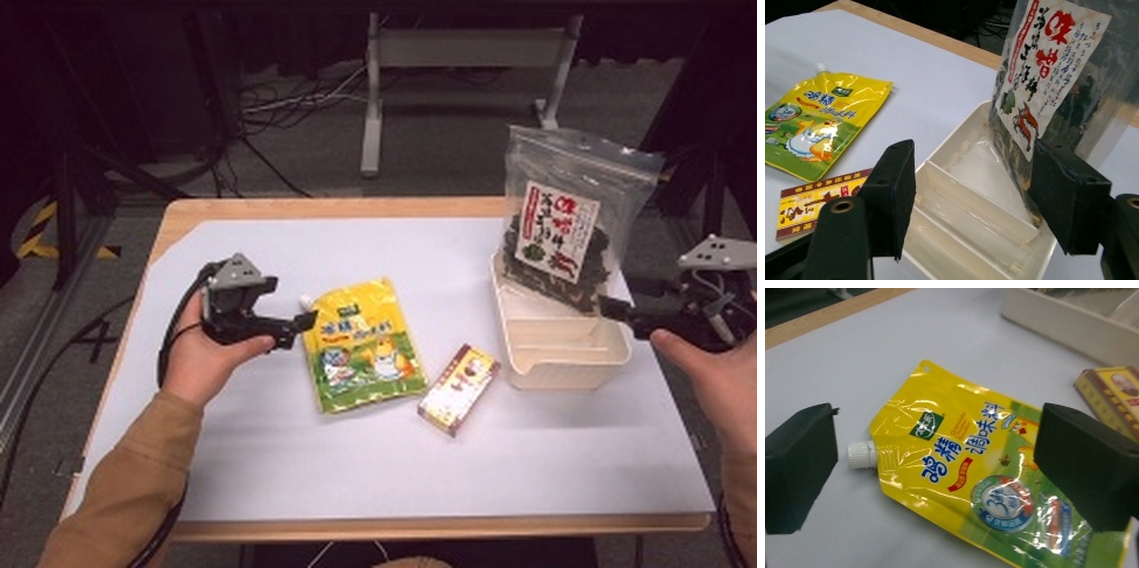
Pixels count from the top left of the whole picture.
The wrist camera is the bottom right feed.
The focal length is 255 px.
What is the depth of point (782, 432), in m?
0.077
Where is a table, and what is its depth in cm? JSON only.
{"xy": [789, 376], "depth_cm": 26.8}
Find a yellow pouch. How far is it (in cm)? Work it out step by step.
Location: (983, 480)
Endpoints: (880, 410), (1125, 539)
Size in the image = sqrt((1125 - 880)**2 + (539 - 410)**2) = 277 px
True size ~ 20.0 cm
Distance from the camera = focal length * true size / size in the image = 255 * 20.0 / 277 = 18.4 cm
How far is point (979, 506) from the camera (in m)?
0.173
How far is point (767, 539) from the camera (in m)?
0.169
